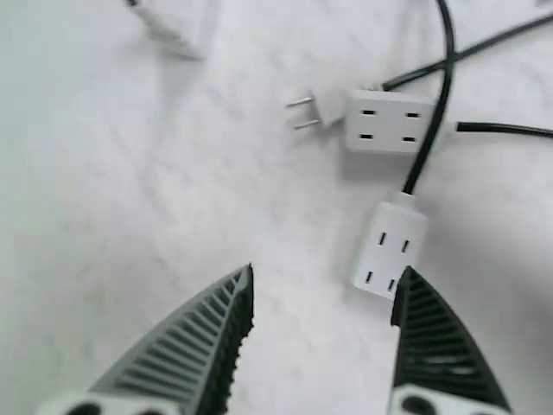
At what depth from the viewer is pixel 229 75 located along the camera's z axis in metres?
0.23

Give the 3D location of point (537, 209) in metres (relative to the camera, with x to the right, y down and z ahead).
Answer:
(0.136, 0.000, 0.204)

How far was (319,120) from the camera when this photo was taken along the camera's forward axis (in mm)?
219

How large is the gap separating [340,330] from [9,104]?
0.823 ft

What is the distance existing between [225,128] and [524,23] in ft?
0.55

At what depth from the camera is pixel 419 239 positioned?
21.0cm

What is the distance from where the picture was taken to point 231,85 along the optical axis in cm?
22.7

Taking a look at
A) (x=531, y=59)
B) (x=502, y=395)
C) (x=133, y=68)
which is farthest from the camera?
(x=133, y=68)

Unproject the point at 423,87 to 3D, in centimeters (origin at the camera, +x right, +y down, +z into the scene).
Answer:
(8.0, -6.5, 21.1)

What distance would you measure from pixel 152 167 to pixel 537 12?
0.746 feet

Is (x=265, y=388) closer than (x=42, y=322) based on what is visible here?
Yes

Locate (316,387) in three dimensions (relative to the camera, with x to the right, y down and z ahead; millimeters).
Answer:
(23, 103, 225)

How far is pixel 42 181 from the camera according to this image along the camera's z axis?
0.25m

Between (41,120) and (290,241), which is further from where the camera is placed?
(41,120)

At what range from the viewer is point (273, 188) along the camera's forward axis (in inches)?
8.90

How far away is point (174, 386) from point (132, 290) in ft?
0.58

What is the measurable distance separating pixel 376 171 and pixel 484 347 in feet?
0.36

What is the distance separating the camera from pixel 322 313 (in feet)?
0.73

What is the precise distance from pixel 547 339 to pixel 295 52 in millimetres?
205

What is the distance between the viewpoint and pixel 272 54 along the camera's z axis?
0.22 m

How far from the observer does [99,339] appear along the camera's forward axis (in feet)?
0.81

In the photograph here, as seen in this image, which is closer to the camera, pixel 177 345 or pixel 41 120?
pixel 177 345

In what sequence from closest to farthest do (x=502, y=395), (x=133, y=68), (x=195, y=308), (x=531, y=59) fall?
(x=502, y=395) < (x=195, y=308) < (x=531, y=59) < (x=133, y=68)
